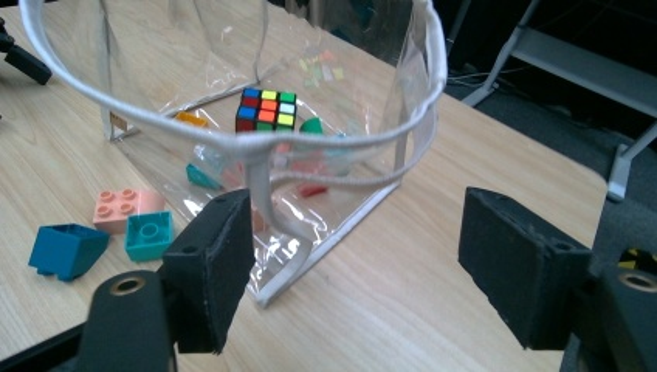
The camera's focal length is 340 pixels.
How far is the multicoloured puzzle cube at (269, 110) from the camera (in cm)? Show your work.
Real size ≈ 5.4 cm
Edge pixels: (239, 110), (295, 110)
Size in the image = 295 - 239 = 56 px
Depth = focal length · real size / size in the image = 340 · 5.4 / 56 = 32.8 cm
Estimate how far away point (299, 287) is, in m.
0.271
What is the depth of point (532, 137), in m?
1.682
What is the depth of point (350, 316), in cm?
26.2
